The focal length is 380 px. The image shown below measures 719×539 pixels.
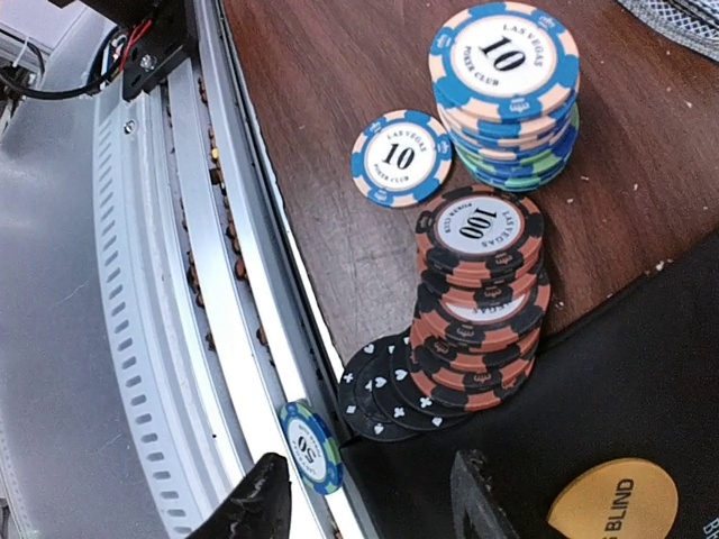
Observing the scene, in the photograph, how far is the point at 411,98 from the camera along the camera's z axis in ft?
0.468

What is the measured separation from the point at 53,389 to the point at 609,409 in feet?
1.159

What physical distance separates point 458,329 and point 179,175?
6.57 inches

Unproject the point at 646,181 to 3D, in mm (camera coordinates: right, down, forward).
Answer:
(98, -30, 106)

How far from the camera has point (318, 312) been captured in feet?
0.482

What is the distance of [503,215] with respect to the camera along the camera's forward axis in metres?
0.111

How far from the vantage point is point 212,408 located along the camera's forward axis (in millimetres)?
160

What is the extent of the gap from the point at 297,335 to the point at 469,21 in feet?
0.415

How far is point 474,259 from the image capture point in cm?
10.2

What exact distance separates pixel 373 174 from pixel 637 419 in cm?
12.7

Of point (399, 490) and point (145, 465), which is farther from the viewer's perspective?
point (145, 465)

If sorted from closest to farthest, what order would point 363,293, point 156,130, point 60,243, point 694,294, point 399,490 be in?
point 694,294 → point 399,490 → point 363,293 → point 156,130 → point 60,243

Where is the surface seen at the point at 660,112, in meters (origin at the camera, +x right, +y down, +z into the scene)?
(0.110, -0.057, 0.104)

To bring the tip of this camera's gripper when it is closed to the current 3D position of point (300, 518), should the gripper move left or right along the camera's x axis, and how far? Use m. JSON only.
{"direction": "left", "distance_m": 0.029}

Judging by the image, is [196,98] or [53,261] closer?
[196,98]

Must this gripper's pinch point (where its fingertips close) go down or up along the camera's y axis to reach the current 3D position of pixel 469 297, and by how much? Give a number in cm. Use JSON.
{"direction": "up", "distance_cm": 4.6}

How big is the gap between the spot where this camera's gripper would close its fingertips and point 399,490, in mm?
35

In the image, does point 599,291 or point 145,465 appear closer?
point 599,291

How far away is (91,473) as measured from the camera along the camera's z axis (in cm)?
19.5

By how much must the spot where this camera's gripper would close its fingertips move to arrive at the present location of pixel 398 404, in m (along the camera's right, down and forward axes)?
(0.009, -0.012, 0.020)

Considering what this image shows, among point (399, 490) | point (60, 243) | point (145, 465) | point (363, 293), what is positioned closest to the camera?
point (399, 490)

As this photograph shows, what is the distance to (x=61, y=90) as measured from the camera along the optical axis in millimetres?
297

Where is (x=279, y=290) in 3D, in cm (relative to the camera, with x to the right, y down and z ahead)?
(-3.6, 1.0, 15.6)

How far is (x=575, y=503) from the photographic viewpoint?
94 millimetres

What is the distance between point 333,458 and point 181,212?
0.147 metres

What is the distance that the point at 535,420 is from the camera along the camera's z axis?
104mm

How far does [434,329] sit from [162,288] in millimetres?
146
